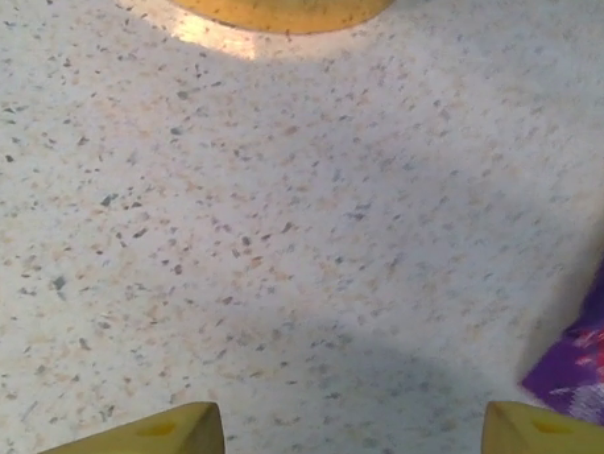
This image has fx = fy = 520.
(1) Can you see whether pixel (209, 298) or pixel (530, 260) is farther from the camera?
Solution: pixel (530, 260)
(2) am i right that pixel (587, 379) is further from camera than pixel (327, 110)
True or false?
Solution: False.
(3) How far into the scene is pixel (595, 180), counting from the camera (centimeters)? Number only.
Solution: 22.3
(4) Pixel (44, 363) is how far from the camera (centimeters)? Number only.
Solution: 15.0
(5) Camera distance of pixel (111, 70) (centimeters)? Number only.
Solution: 20.1
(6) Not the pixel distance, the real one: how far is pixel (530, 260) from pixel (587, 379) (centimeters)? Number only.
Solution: 5.1
